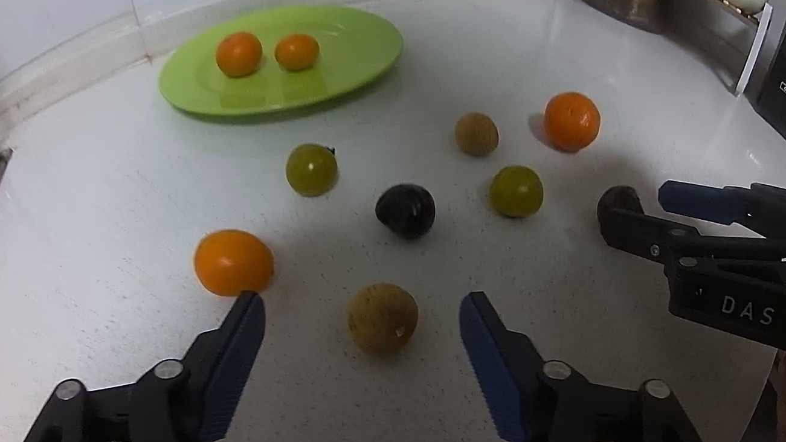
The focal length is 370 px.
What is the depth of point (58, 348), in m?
0.136
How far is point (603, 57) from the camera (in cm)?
35.4
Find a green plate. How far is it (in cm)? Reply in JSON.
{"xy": [360, 44], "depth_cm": 31.9}
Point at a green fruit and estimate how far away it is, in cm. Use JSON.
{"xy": [515, 188], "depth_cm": 17.8}
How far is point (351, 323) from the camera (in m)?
0.135
